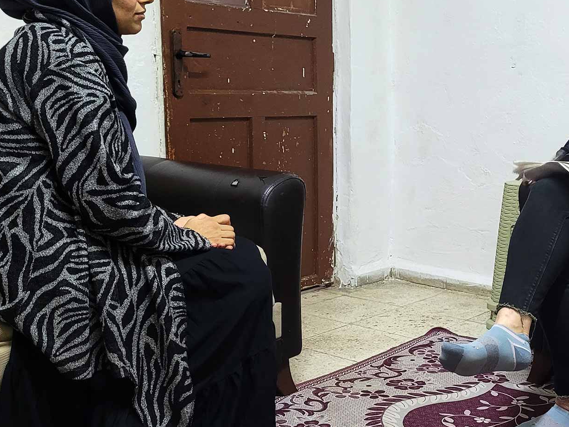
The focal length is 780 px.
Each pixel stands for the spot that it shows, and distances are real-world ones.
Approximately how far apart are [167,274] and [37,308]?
0.24 meters

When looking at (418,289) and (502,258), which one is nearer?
(502,258)

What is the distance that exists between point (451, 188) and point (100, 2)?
2.03 metres

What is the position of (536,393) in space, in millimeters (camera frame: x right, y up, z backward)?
(669, -476, -2058)

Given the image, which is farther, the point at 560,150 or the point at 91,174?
the point at 560,150

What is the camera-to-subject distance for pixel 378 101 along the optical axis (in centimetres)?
342

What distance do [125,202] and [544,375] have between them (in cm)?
126

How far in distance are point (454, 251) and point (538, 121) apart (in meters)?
0.69

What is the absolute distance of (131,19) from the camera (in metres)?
1.68

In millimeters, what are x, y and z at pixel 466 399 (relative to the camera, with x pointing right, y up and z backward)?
(472, -479, -2028)

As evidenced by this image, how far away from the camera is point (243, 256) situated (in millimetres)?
1715

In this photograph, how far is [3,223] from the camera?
1502mm

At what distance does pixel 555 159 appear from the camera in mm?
2044

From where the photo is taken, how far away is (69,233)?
151 cm

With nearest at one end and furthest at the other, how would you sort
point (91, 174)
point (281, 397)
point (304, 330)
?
point (91, 174), point (281, 397), point (304, 330)

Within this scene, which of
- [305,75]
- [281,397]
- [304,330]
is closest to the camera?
[281,397]

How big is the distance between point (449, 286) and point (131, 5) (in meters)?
2.10

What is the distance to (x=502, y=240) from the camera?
239 centimetres

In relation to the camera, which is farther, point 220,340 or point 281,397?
point 281,397

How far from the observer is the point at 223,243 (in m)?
1.72

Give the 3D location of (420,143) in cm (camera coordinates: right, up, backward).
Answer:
(60, 31, -339)

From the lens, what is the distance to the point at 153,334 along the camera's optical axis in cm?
154

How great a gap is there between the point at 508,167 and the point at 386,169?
2.03ft
